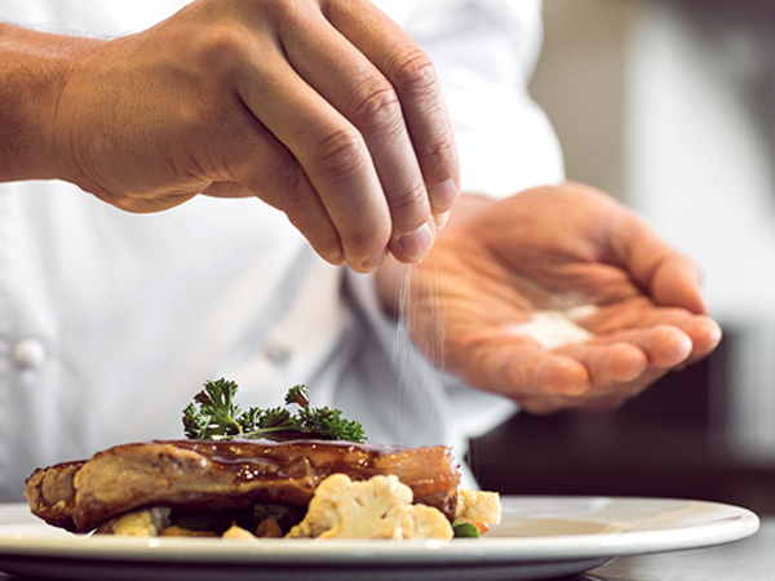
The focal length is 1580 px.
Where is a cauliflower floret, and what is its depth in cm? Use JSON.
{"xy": [370, 511], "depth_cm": 55.1}
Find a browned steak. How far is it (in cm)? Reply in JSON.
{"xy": [226, 475], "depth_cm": 57.2}
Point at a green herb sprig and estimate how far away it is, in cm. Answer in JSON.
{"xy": [264, 421], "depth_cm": 62.9}
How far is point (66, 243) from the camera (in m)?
0.894
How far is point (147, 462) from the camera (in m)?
0.570
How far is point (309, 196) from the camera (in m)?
0.595
